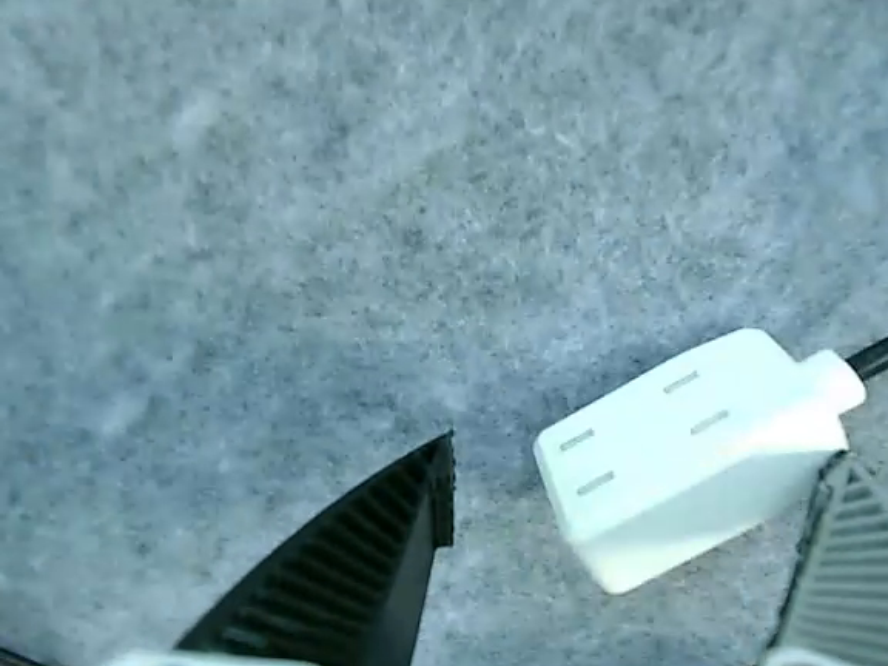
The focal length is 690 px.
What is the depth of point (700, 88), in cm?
12.0
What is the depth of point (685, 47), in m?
0.117
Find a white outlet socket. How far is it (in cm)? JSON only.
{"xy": [680, 447], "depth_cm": 12.2}
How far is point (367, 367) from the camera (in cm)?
14.1
